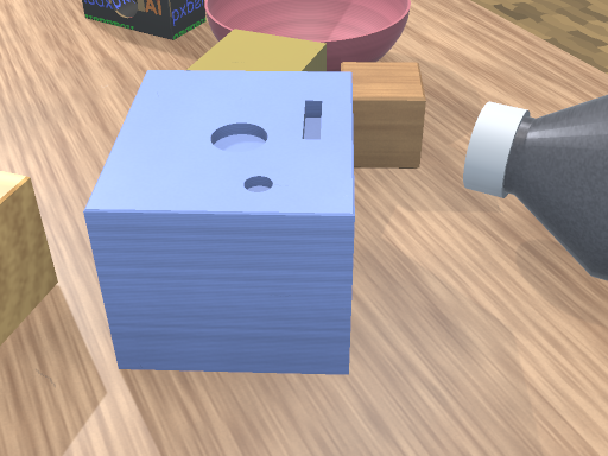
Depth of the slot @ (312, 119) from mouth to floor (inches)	0.2
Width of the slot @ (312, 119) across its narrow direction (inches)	0.2
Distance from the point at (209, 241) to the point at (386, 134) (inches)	4.9
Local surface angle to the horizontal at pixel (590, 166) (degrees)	62
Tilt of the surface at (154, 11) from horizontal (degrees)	90
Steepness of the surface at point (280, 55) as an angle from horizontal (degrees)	0
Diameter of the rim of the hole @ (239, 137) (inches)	0.6
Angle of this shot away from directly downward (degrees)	53
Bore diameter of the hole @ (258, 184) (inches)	0.3
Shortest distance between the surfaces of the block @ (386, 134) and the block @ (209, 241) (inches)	1.2
